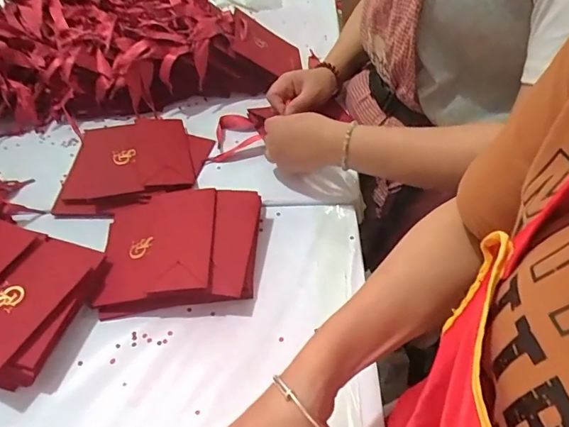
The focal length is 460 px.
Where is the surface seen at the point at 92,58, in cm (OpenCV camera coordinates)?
(-29.5, -23.8, 70.0)

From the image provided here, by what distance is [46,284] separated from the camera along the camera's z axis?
48.0 centimetres

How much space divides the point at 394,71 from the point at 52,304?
471mm

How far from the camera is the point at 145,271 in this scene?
19.78 inches

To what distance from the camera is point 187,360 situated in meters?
0.467

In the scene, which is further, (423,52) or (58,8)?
(58,8)

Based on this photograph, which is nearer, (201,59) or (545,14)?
(545,14)

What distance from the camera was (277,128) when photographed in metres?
0.558

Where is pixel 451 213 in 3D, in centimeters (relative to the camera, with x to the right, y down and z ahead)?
(13.3, 0.0, 36.3)

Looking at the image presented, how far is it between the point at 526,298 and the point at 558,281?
0.013 meters

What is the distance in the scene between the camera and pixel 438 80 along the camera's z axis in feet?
1.765

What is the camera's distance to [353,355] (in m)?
0.317

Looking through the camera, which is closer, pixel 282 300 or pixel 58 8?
pixel 282 300

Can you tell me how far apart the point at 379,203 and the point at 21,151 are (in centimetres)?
54.9

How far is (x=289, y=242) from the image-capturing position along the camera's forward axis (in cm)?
55.2

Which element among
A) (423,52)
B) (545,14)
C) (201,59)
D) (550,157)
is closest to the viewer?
(550,157)

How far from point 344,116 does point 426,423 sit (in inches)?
19.18

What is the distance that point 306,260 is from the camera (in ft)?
1.757

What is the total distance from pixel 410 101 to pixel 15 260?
49.2cm

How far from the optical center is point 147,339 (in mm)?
485

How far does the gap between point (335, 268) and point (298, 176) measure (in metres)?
0.138

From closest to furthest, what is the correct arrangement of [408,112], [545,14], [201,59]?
[545,14]
[408,112]
[201,59]

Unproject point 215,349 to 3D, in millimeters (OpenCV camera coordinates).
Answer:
(-72, 141, 473)
